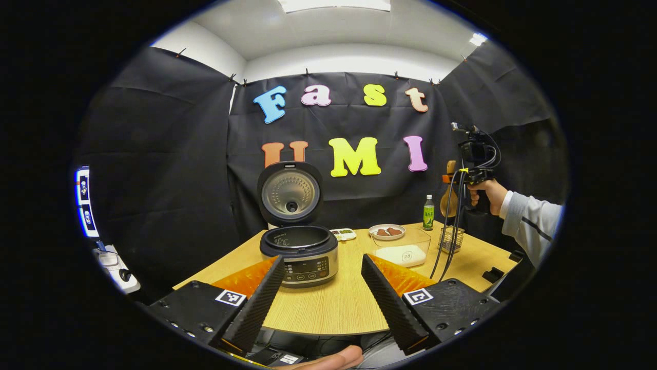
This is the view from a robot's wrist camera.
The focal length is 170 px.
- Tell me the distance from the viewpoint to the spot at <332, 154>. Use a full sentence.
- The distance between the camera and the spot at <332, 154> comes out to 107.8 cm.
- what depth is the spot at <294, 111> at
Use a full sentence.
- The spot at <294, 111> is at a depth of 105.1 cm.
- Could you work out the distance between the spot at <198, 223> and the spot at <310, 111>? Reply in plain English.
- Straight-line distance, the spot at <198, 223> to the spot at <310, 111>: 112.1 cm.
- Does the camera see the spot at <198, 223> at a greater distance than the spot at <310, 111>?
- nope
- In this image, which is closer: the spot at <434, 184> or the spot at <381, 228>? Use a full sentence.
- Between the spot at <434, 184> and the spot at <381, 228>, the one more in the foreground is the spot at <381, 228>.
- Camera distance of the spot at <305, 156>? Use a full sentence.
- The camera depth at the spot at <305, 156> is 106.9 cm.
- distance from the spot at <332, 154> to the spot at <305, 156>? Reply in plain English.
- Straight-line distance, the spot at <332, 154> to the spot at <305, 156>: 18.3 cm.
